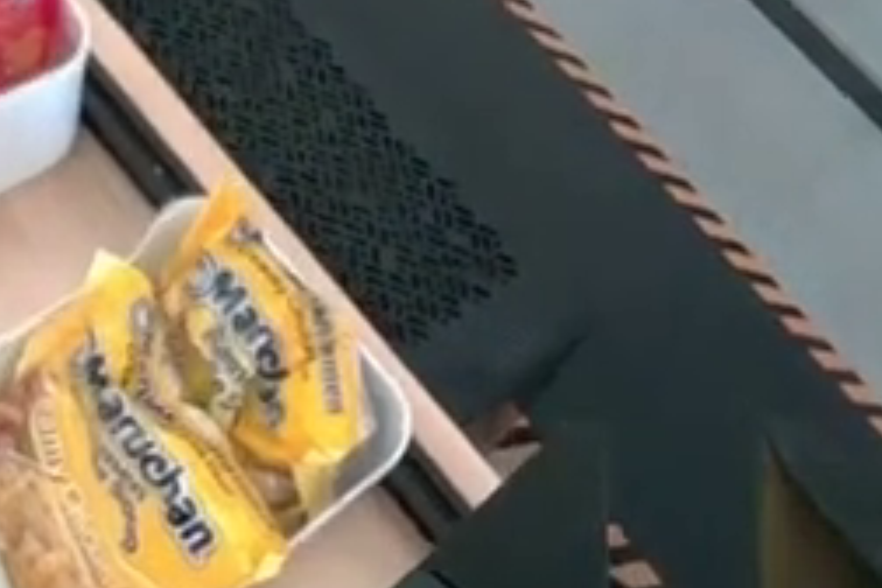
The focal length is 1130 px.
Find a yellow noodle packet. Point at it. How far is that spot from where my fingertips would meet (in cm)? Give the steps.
Where the fingertips would meet: at (695, 473), depth ≈ 10.9 cm
Yellow noodle packet: at (274, 379), depth ≈ 42.9 cm
Forward = object depth − fingertip depth = 42.9 − 10.9 = 32.0 cm
Right of the fingertips ≈ -12.9 cm
Down from the fingertips ≈ 1.9 cm
Straight-line distance = √(forward² + right² + down²) = √(32.0² + (-12.9)² + 1.9²) = 34.6 cm
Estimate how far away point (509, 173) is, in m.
1.613
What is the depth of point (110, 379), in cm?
39.3
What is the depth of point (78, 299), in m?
0.413
